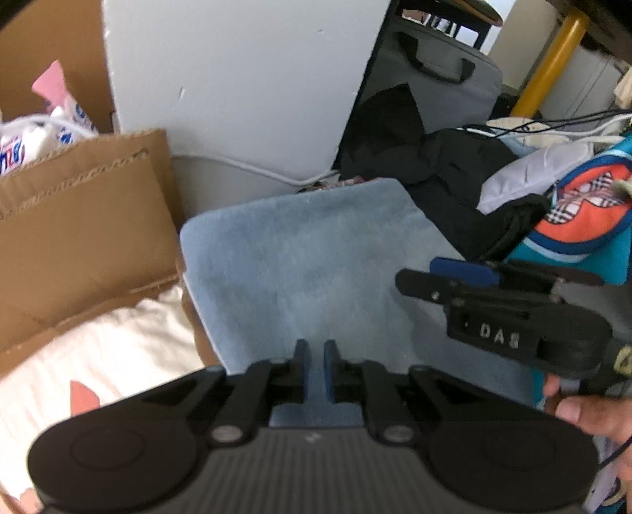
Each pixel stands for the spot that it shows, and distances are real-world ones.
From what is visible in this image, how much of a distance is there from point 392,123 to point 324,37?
0.32 metres

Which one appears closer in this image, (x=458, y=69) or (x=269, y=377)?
(x=269, y=377)

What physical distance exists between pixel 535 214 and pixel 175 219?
35.0cm

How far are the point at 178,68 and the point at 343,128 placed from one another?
19.7 cm

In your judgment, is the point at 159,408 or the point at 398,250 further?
the point at 398,250

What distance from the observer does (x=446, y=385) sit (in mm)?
80

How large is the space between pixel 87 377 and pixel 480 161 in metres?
0.65

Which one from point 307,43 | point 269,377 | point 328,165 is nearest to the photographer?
point 269,377

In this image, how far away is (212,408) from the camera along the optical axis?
0.08 metres

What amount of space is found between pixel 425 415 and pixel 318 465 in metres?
0.04

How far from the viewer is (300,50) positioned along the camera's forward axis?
0.20m

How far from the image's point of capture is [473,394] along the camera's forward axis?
7.2 cm

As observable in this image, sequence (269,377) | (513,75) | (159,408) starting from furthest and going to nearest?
(513,75) > (269,377) > (159,408)

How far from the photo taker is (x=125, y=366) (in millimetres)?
262

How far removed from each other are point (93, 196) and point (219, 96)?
0.12m

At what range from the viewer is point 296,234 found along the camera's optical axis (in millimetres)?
206

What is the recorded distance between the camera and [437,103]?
1.565 ft

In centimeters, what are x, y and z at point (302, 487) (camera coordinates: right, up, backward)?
(-0.2, -3.7, -4.4)

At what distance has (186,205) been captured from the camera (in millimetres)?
259

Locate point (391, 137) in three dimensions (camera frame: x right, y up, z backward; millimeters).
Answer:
(143, 256, -465)

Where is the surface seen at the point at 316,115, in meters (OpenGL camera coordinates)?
(0.005, 0.171, -0.267)

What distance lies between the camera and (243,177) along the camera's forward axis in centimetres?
27.9

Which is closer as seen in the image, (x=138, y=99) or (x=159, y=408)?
(x=159, y=408)
